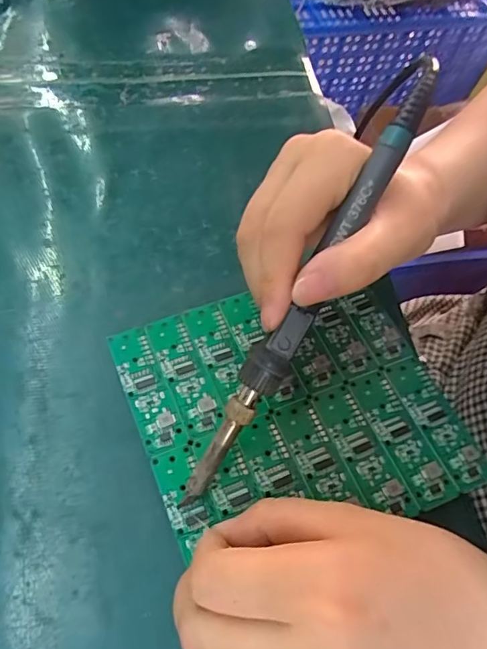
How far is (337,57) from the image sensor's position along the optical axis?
3.499ft

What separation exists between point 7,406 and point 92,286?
0.083m

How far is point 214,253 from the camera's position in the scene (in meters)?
0.310

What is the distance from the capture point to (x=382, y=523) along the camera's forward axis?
0.188 meters

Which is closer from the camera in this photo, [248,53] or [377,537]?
[377,537]

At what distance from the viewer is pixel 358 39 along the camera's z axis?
1.045 metres

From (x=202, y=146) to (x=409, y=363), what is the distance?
204 millimetres

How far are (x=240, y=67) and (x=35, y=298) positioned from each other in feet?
0.843

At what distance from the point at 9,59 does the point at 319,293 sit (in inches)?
12.88

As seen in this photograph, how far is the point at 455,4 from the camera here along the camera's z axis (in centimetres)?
107.8

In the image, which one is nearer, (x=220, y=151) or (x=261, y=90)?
(x=220, y=151)

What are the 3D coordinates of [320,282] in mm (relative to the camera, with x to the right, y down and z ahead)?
(29, -16, 194)

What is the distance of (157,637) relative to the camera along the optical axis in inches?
8.13

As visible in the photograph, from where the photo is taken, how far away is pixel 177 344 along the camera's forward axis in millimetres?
263

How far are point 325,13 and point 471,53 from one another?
373mm

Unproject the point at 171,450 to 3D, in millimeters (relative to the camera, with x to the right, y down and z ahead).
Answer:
(-35, 60, 235)

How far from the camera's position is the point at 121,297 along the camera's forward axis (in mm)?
285

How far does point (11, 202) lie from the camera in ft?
1.008

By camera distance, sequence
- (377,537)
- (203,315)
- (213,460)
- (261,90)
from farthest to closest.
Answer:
(261,90) > (203,315) > (213,460) > (377,537)

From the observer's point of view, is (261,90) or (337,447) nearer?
(337,447)

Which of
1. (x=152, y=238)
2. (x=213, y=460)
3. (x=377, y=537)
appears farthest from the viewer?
(x=152, y=238)

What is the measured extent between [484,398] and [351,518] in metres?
0.215

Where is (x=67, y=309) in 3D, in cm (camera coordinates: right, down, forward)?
(-10.1, -0.9, 27.7)
